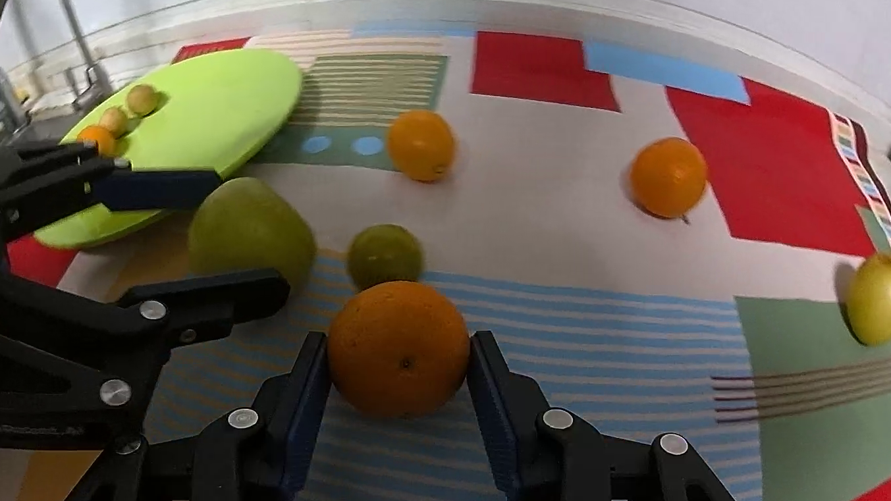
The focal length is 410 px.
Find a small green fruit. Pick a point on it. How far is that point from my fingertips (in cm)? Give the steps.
Where the fingertips would meet: pixel (402, 344), depth ~ 12.9 cm
Small green fruit: pixel (384, 253), depth ~ 14.2 cm
Forward = object depth - fingertip depth = 14.2 - 12.9 = 1.3 cm
Right of the fingertips ~ -0.6 cm
Down from the fingertips ~ -2.9 cm
Straight-line distance = sqrt(forward**2 + right**2 + down**2) = sqrt(1.3**2 + (-0.6)**2 + (-2.9)**2) = 3.2 cm
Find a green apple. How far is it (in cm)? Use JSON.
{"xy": [245, 226], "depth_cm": 12.6}
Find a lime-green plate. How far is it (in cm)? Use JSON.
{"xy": [222, 105], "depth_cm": 26.4}
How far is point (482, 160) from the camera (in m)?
0.208
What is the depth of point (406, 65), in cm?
28.1
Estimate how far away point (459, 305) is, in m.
0.152
